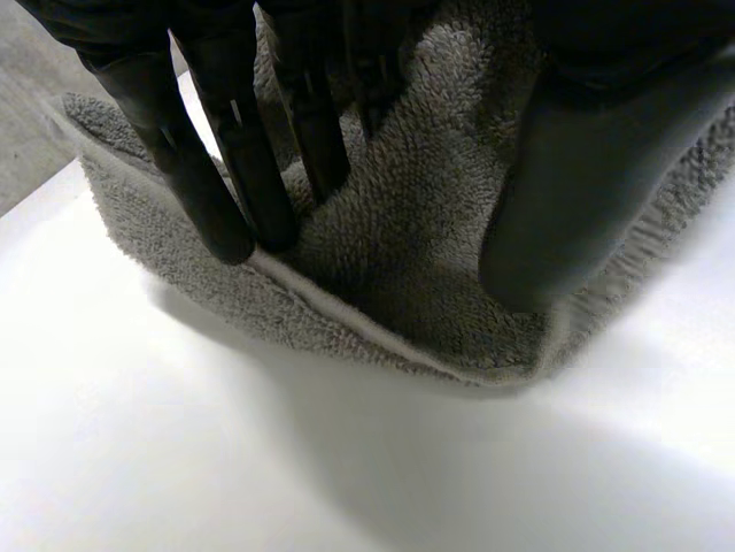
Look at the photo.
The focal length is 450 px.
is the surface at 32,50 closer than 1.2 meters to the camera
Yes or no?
yes
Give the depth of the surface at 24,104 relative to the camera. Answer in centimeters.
50.0 centimeters
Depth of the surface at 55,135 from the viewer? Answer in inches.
20.7 inches
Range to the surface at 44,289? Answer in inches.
12.3 inches
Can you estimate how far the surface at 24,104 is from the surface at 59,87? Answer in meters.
0.041 meters
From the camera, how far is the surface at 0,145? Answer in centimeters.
49.3 centimeters
